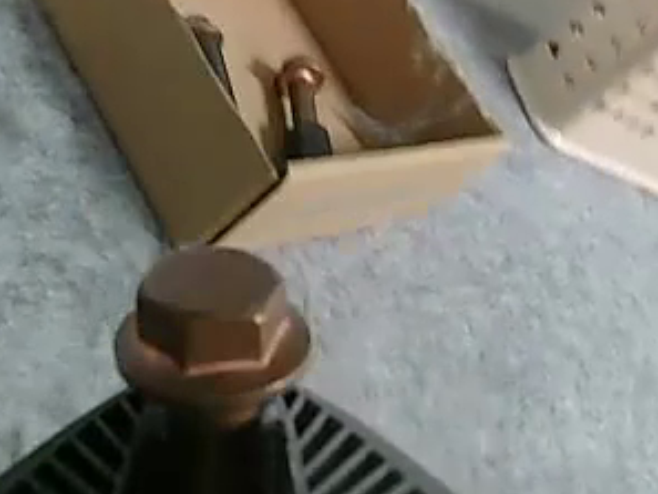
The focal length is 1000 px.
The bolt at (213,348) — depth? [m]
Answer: 0.110
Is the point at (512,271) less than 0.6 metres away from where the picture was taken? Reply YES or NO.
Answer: YES.
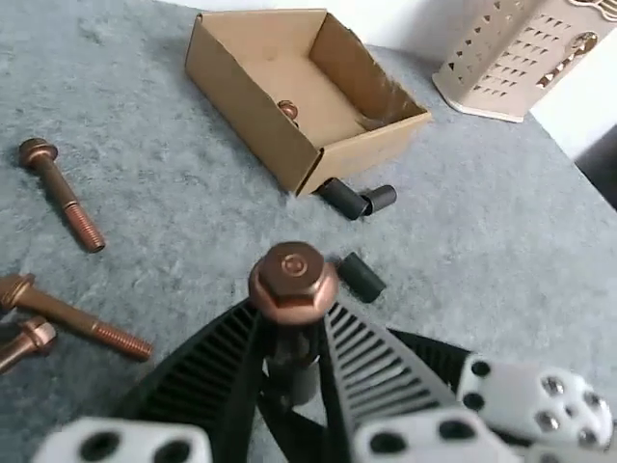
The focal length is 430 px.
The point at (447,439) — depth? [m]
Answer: 0.073
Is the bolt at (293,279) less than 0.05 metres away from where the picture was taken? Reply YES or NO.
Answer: NO.
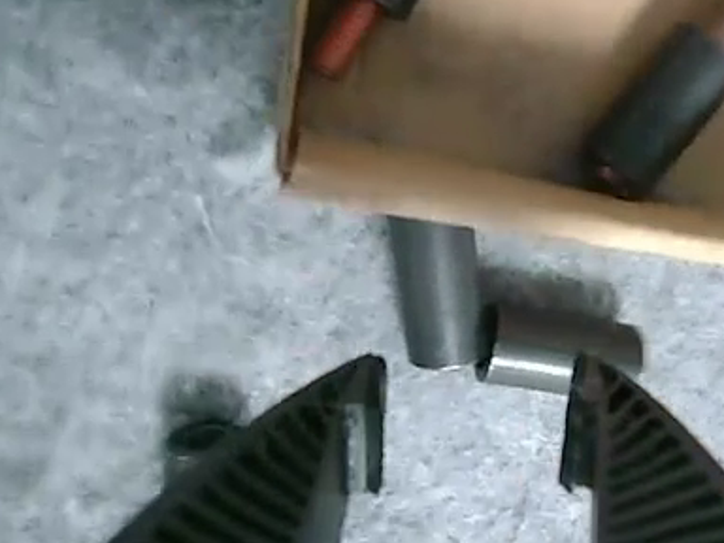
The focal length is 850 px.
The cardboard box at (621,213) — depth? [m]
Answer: 0.146
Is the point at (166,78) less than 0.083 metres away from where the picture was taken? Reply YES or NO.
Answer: NO.
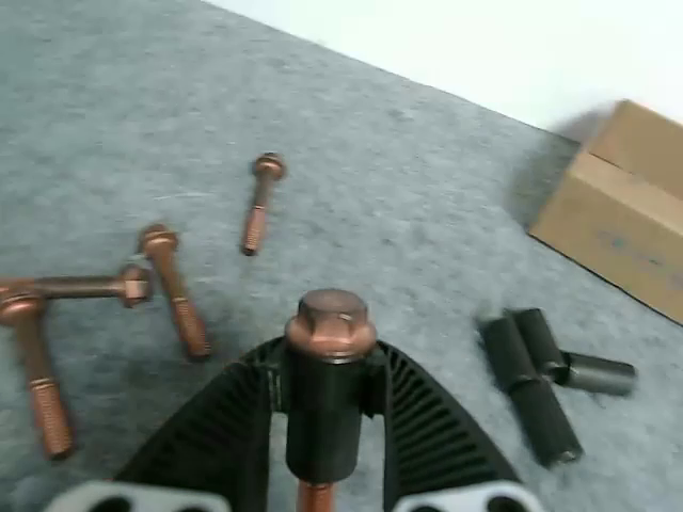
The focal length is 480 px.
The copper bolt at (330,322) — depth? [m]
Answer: 0.110
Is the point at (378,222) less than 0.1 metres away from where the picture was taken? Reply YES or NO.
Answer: NO.
